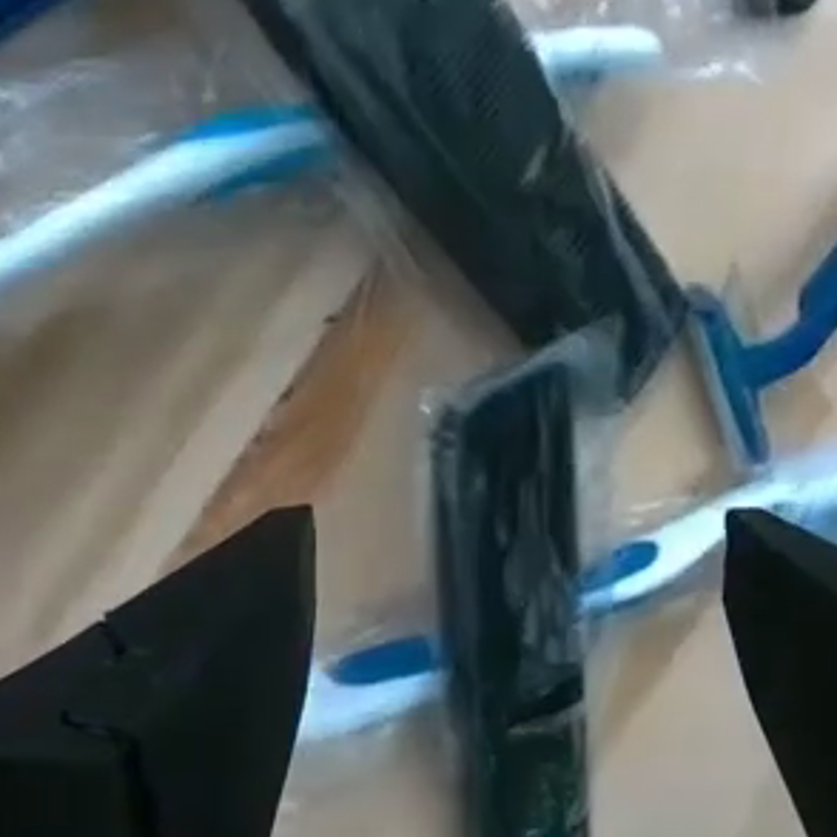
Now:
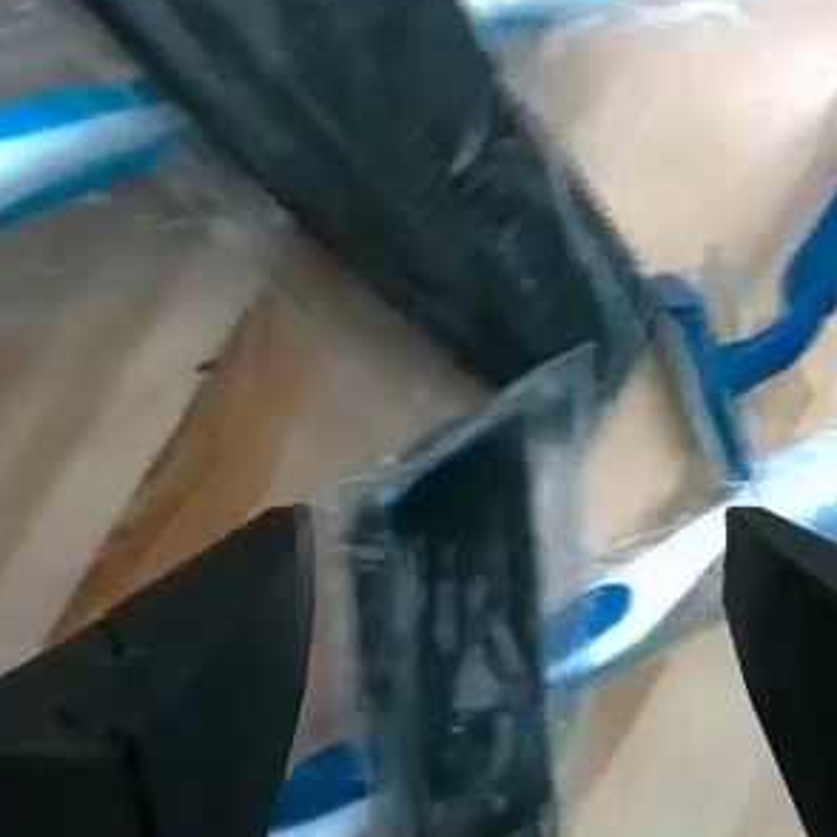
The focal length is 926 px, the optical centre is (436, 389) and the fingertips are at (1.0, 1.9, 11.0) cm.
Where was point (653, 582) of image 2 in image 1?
[678, 542]
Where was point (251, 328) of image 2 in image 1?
[367, 292]
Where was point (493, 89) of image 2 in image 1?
[556, 122]
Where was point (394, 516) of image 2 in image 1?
[465, 424]
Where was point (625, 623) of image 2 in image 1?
[653, 568]
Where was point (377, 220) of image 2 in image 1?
[465, 215]
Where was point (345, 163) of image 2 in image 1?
[446, 170]
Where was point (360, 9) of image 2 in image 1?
[459, 60]
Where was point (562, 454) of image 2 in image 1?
[601, 420]
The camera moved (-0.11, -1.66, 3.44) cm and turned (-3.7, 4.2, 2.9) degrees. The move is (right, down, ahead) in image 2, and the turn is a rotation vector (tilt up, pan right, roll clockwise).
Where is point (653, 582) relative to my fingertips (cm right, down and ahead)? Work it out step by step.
In image 1: (678, 542)
Lens distortion: small
Without the rotation = (678, 542) rotated by (3.7, -4.2, -2.9) degrees = (611, 469)
Parallax in y = 469 - 582 = -113 px
Pixels from centre = 469 - 389 = 80 px
Depth = (focal length * move down - pixels from centre * move ahead) / parallax = (926 * (-1.66) - 80 * 3.44) / (-113) = (-1537.16 - 275.2) / (-113) = -1812.36 / (-113) = 16.0 cm
Right of the camera = (x - centre x) * depth / focal length = (653 - 436) * 16.0 / 926 = 3.7 cm
Down from the camera = (y - centre y) * depth / focal length = (582 - 389) * 16.0 / 926 = 3.3 cm
Offset = (right, down, depth) - fingertips = (3.7, 3.3, 16.0) - (1.0, 1.9, 11.0) = (2.7, 1.4, 5.0) cm
If I closed now, would that point be between the fingertips? no
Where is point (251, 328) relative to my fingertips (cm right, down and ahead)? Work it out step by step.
In image 1: (367, 292)
Lens distortion: small
Without the rotation = (367, 292) rotated by (3.7, -4.2, -2.9) degrees = (291, 235)
Parallax in y = 235 - 328 = -93 px
Pixels from centre = 235 - 389 = -154 px
Depth = (focal length * move down - pixels from centre * move ahead) / parallax = (926 * (-1.66) - (-154) * 3.44) / (-93) = (-1537.16 - (-529.76)) / (-93) = -1007.4 / (-93) = 10.8 cm
Right of the camera = (x - centre x) * depth / focal length = (251 - 436) * 10.8 / 926 = -2.2 cm
Down from the camera = (y - centre y) * depth / focal length = (328 - 389) * 10.8 / 926 = -0.7 cm
Offset = (right, down, depth) - fingertips = (-2.2, -0.7, 10.8) - (1.0, 1.9, 11.0) = (-3.2, -2.6, -0.2) cm
If I closed now, would that point be between the fingertips? no
